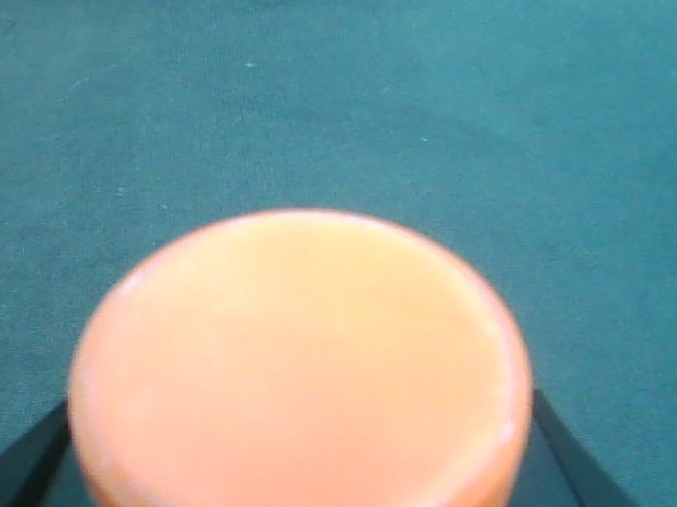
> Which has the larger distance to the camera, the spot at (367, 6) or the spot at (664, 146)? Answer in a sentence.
The spot at (367, 6) is more distant.
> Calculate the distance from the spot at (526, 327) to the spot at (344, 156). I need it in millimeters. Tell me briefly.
About 192 mm apart.
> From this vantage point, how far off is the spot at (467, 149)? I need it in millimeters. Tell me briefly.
About 576 mm.
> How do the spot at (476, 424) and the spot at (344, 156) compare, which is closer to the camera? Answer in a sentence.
The spot at (476, 424) sits closer.
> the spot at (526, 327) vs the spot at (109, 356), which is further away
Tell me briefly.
Farther: the spot at (526, 327)
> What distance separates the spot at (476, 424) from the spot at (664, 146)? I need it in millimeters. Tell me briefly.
Looks like 566 mm.
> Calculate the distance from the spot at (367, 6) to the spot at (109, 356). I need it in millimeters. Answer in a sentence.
That's roughly 668 mm.
